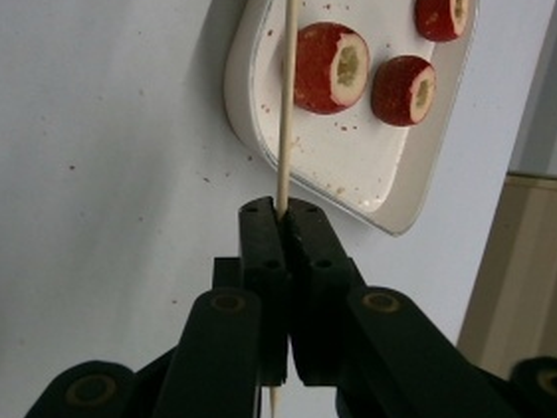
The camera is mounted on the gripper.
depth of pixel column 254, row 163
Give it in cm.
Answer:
Around 15.5 cm
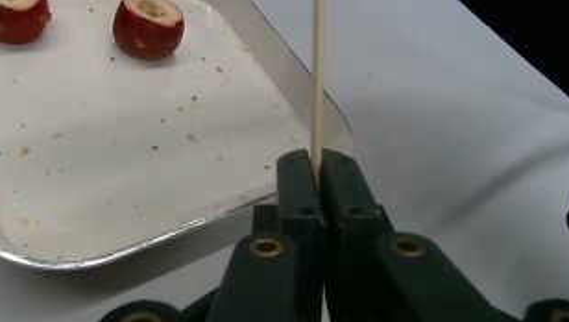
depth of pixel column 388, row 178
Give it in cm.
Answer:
Around 20.8 cm
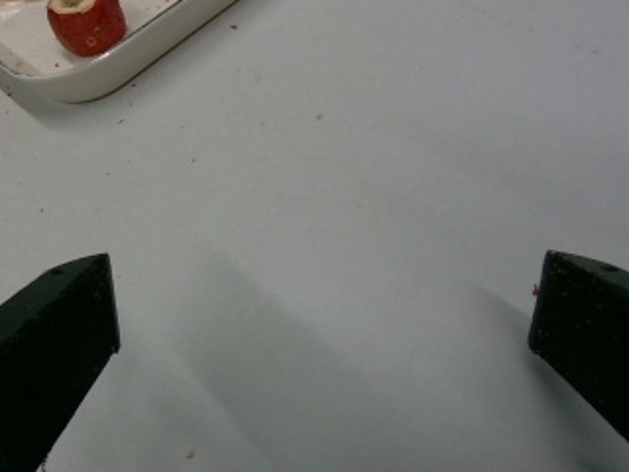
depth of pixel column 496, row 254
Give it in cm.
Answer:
Around 11.5 cm
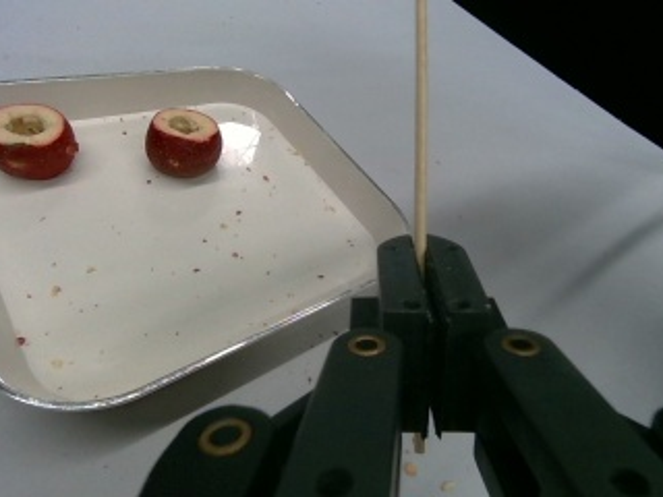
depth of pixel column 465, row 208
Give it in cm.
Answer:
Around 24.5 cm
